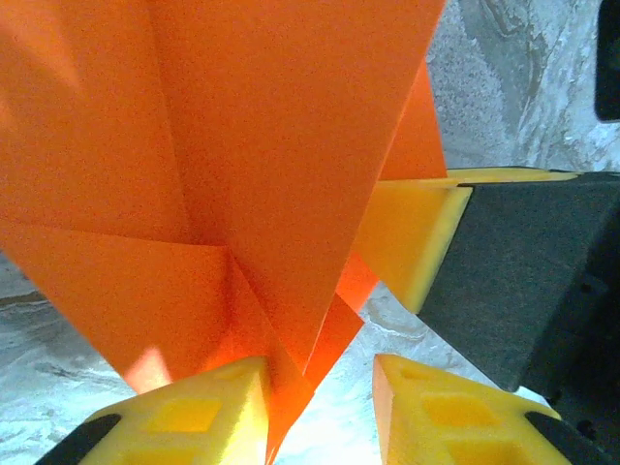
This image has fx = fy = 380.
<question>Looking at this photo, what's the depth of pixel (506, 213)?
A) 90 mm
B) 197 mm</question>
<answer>A)</answer>
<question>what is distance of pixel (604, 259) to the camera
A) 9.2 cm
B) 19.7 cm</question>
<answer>A)</answer>
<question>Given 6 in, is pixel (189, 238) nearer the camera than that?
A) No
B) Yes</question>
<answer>B)</answer>
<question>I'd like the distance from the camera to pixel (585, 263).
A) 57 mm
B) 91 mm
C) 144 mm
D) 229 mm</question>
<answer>B)</answer>
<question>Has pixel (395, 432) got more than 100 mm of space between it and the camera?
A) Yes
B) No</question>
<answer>B)</answer>
